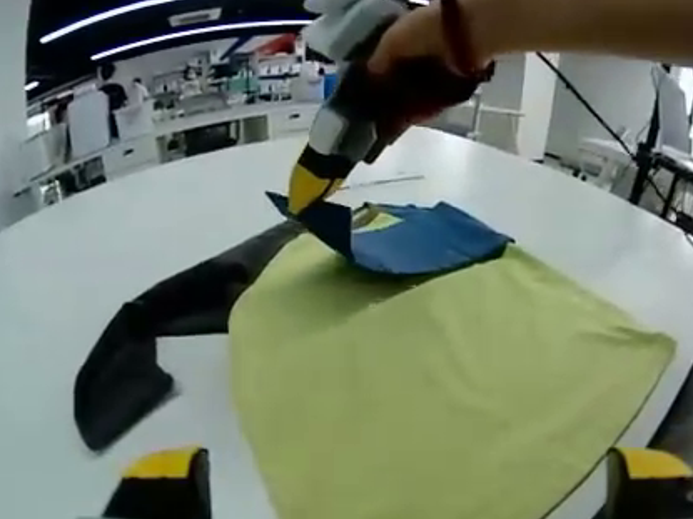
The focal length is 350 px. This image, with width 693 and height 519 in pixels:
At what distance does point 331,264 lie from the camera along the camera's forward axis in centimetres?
38.1

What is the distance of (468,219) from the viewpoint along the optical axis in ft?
1.520

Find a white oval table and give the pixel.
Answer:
(5, 314)

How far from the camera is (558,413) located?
198 mm

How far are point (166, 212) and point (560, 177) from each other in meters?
0.889

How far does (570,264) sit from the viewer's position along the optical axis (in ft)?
1.251

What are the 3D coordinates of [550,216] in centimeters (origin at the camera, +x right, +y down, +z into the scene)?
(34.0, -8.3, 52.4)

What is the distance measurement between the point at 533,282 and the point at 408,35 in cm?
28.1

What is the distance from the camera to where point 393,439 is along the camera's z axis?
19.7 centimetres

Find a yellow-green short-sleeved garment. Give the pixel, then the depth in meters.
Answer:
(431,389), 0.230 meters

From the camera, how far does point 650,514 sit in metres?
0.043

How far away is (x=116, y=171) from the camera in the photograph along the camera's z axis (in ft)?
6.231

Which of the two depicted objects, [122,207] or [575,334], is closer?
[575,334]

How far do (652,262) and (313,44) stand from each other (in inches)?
21.19

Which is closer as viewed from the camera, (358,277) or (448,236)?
(358,277)

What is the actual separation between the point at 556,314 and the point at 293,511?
287mm

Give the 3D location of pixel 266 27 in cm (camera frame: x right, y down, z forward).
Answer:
(-179.4, -468.5, 585.9)

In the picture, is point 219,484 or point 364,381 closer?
point 219,484

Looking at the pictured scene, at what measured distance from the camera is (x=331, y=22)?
22.2 cm

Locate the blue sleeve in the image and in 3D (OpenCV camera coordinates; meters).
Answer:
[406, 234], at (0.075, -0.032, 0.440)
